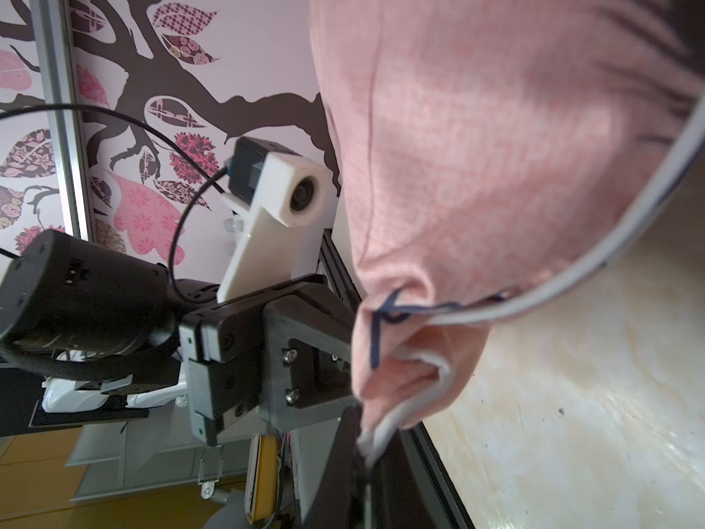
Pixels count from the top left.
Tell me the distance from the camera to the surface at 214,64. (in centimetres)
49.5 cm

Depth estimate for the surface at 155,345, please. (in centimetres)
19.7 cm

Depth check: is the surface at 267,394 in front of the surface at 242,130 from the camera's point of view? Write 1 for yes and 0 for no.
1

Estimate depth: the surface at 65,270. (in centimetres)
15.9 cm

